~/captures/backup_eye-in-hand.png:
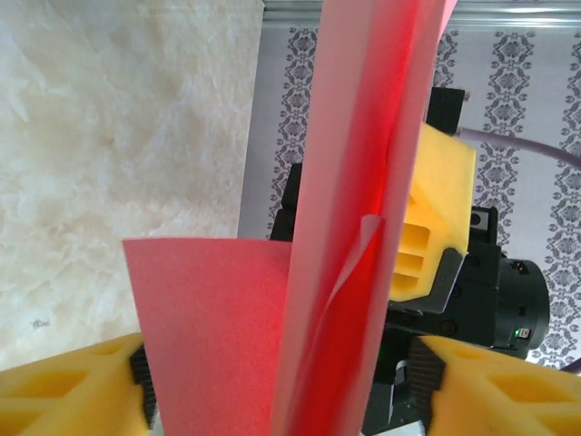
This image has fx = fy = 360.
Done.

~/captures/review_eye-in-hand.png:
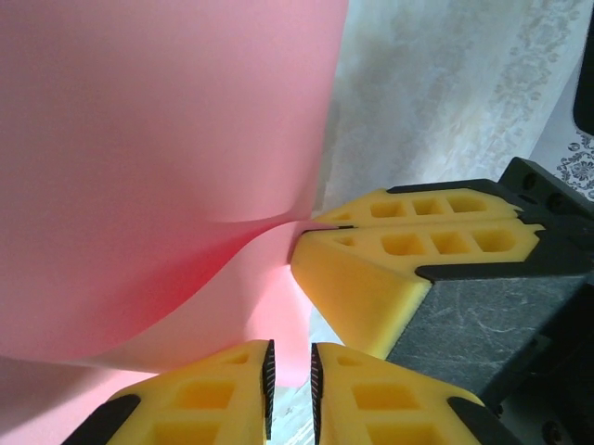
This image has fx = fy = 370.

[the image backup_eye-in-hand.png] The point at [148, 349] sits 0.082 m from the camera.
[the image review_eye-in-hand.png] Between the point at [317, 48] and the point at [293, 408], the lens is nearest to the point at [317, 48].
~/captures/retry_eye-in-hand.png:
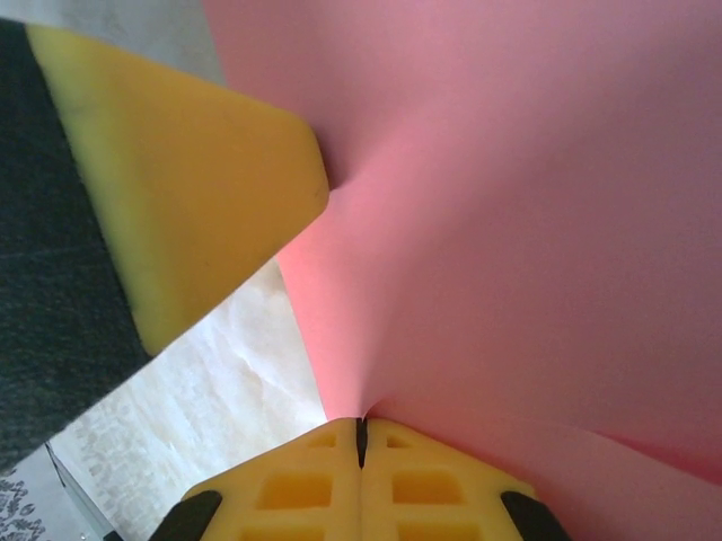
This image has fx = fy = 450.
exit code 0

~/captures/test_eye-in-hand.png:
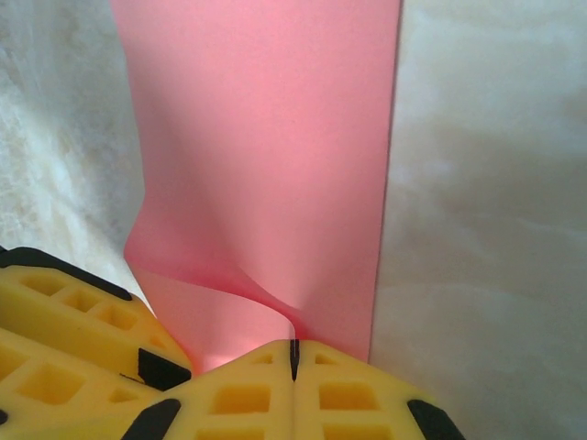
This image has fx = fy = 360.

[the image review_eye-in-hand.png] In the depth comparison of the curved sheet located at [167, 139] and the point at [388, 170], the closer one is the curved sheet located at [167, 139].
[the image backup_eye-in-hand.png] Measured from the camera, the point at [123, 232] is 0.342 m away.
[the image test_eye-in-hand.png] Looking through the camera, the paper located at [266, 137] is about 0.094 m away.
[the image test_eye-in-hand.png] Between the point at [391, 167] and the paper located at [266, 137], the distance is 0.035 m.
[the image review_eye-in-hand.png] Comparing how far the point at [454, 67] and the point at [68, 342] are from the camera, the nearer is the point at [68, 342].
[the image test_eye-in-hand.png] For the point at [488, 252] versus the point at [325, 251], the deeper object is the point at [325, 251].
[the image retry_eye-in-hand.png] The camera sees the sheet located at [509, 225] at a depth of 0.059 m.
